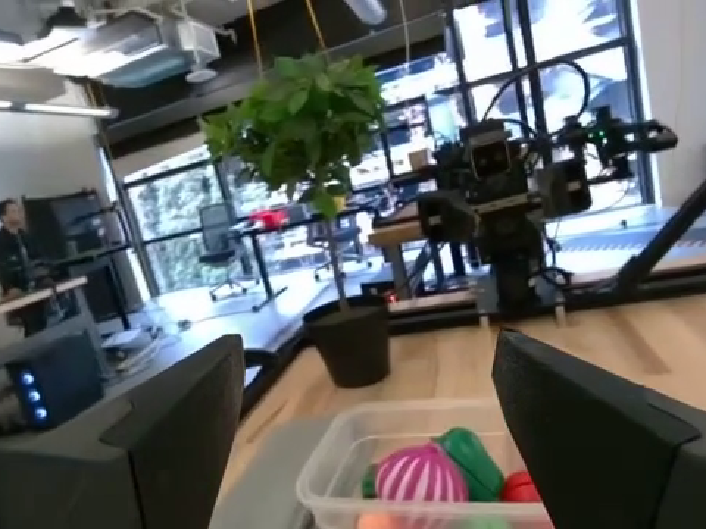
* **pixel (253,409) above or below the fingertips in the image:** below
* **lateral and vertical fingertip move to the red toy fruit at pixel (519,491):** right: 123 mm; down: 193 mm
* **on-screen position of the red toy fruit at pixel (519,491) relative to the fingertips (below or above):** below
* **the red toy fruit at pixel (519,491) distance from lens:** 318 mm
